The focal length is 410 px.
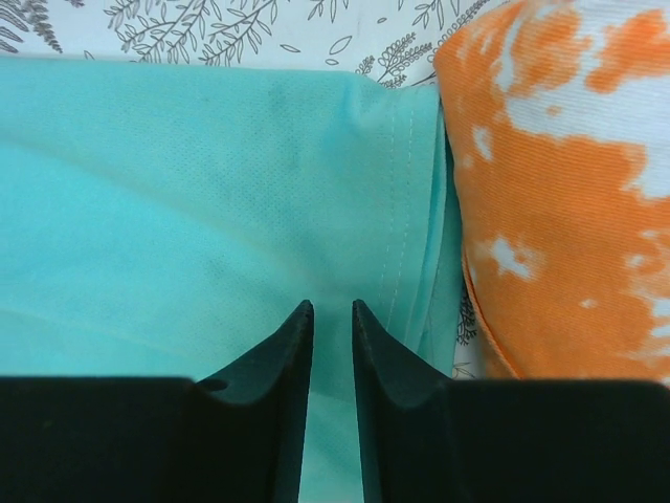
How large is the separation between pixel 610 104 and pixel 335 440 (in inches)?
6.36

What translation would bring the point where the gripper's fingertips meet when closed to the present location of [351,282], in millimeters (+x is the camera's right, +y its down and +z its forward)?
(8, -9, 15)

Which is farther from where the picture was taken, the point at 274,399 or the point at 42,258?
the point at 42,258

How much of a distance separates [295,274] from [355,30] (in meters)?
0.092

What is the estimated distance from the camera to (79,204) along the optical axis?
0.556 ft

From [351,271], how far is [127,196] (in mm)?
96

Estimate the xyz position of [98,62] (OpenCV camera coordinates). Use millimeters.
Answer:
(-89, -73, 153)

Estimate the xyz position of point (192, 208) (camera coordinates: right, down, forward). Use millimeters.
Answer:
(-57, -19, 162)

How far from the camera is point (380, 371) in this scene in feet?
0.272

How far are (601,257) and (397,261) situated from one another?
2.70 inches

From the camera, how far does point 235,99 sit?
0.150 m

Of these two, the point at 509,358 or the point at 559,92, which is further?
the point at 509,358

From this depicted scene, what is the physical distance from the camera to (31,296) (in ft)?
0.574

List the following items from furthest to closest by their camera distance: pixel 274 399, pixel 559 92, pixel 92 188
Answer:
1. pixel 92 188
2. pixel 559 92
3. pixel 274 399

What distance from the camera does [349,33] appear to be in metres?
0.143

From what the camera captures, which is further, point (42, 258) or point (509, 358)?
point (42, 258)

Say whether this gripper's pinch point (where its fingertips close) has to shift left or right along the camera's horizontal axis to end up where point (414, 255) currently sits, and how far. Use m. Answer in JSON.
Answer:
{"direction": "right", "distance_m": 0.031}

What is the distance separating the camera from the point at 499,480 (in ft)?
0.096

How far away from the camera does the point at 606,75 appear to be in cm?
8.7

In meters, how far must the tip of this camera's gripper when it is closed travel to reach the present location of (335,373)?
0.041

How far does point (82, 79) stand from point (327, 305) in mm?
128

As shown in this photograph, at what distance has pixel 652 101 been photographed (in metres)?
0.086

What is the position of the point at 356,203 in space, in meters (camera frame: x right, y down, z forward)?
(0.008, -0.020, 0.154)

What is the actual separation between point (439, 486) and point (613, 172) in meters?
0.087

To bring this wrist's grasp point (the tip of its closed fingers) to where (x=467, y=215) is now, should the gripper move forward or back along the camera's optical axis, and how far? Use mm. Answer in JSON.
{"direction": "back", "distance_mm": 21}

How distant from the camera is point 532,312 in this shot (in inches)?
4.77

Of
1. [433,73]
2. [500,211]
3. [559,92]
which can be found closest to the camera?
[559,92]
